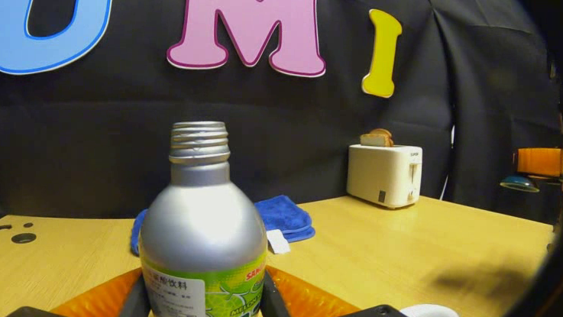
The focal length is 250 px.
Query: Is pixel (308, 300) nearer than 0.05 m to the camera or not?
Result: Nope
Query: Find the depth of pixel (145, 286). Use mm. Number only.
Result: 97
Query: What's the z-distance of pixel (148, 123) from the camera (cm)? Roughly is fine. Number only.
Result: 38
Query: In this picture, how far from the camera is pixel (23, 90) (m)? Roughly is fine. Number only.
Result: 0.23
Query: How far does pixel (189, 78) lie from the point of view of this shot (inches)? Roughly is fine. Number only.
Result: 15
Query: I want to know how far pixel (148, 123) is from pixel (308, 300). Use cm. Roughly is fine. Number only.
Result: 40
